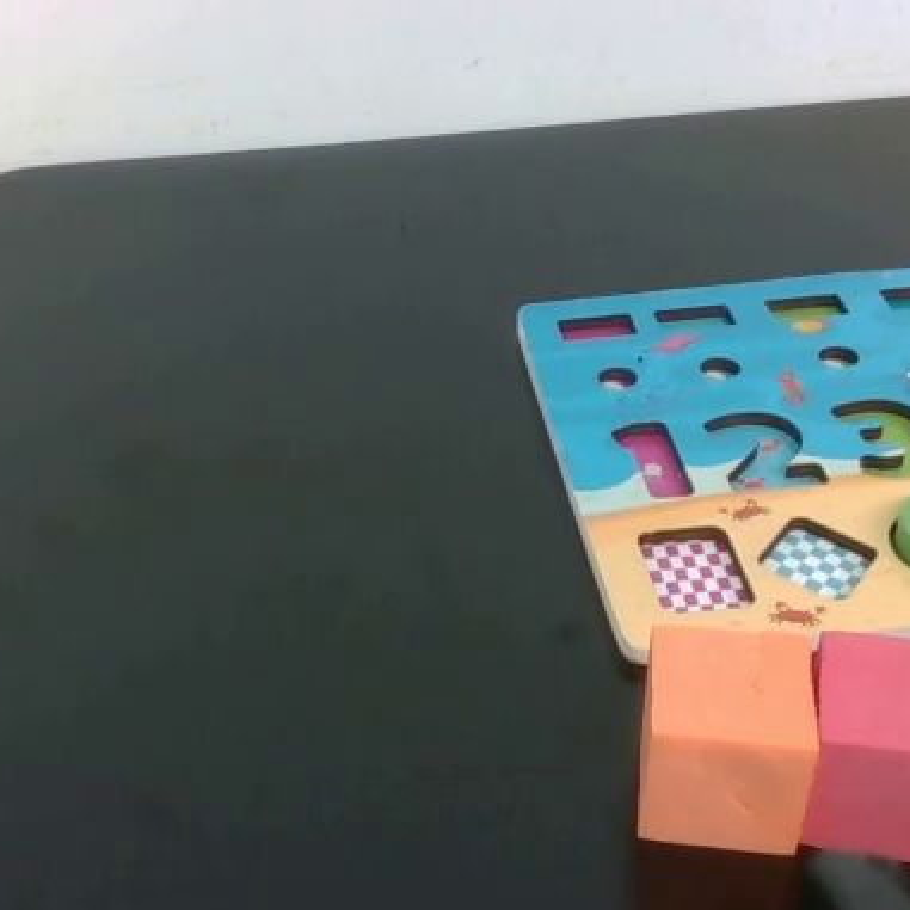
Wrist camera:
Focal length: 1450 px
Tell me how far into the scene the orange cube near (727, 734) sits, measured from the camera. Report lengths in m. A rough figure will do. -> 0.33 meters
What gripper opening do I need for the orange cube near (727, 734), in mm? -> 38 millimeters
